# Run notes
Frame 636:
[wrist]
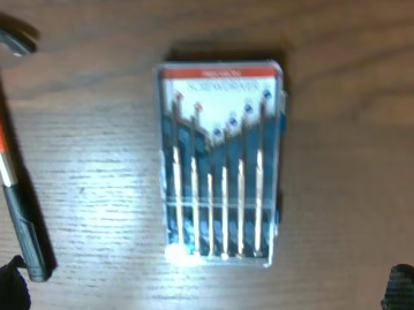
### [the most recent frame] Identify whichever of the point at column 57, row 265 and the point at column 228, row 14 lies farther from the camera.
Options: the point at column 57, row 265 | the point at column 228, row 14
the point at column 57, row 265

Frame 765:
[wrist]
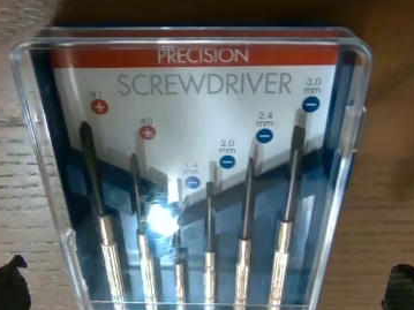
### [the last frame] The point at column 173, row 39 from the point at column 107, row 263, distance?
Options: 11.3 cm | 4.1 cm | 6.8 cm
6.8 cm

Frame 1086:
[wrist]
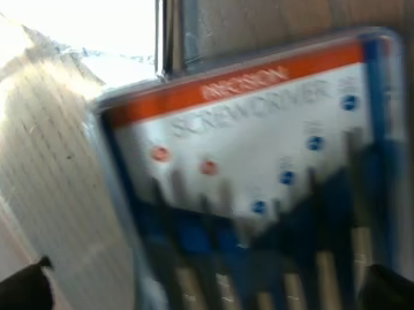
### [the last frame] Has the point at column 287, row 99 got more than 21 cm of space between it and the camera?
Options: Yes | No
No

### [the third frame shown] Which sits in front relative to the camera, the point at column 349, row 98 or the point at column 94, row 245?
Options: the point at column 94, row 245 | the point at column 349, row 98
the point at column 349, row 98

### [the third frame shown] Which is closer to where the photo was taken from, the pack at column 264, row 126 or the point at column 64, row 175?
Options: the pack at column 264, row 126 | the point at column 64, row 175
the pack at column 264, row 126

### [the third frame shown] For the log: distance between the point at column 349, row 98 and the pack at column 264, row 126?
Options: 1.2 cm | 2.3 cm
2.3 cm

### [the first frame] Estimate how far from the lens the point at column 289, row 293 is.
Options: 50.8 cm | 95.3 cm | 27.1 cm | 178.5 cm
27.1 cm

